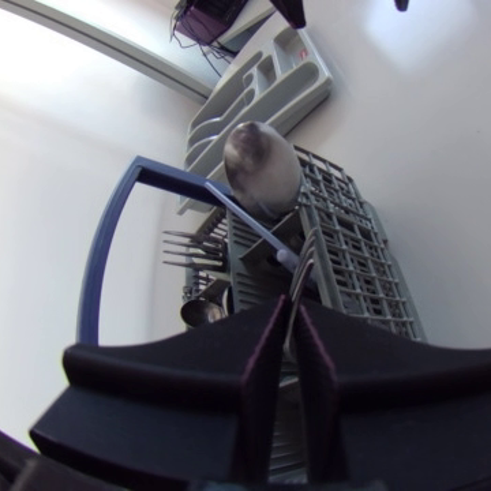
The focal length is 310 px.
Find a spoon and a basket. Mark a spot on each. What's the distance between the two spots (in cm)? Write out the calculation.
Spoon: pixel (262, 164), depth ≈ 14.0 cm
Basket: pixel (373, 259), depth ≈ 19.9 cm
Offset in the image plane ≈ 8.5 cm
Depth offset = 19.9 - 14.0 = 5.9 cm
Straight-line distance = √(offset in the image plane² + depth offset²) = √(8.5² + 5.9²) = 10.3 cm
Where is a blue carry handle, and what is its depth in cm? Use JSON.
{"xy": [104, 259], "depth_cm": 14.1}
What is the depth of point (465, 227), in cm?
21.4
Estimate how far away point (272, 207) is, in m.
0.154
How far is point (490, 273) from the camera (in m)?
0.187
